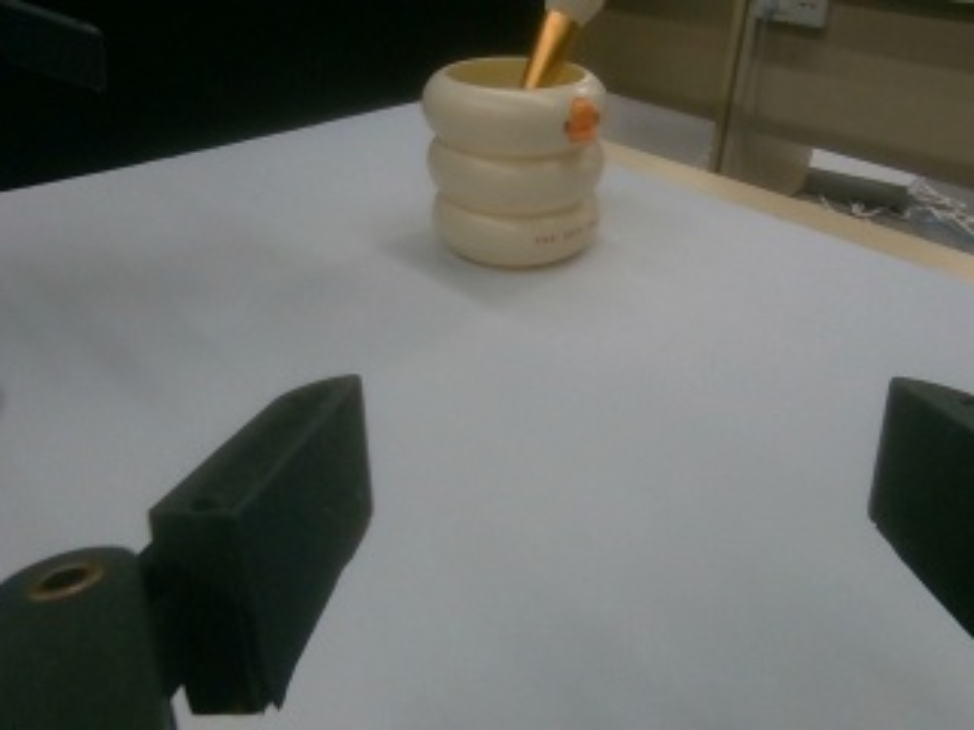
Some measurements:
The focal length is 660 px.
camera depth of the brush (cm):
36.7
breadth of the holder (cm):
9.8
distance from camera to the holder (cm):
35.1
